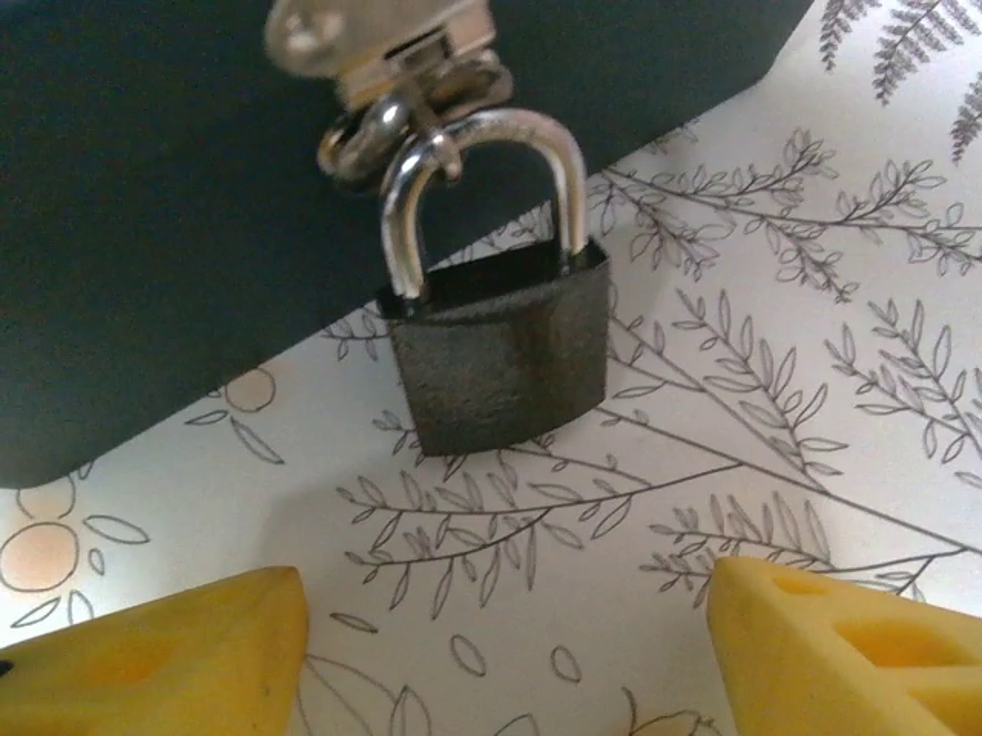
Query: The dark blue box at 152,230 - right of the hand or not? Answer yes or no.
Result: no
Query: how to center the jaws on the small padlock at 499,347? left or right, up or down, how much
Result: left by 0.001 meters / up by 0.040 meters
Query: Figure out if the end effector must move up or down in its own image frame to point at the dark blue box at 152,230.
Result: up
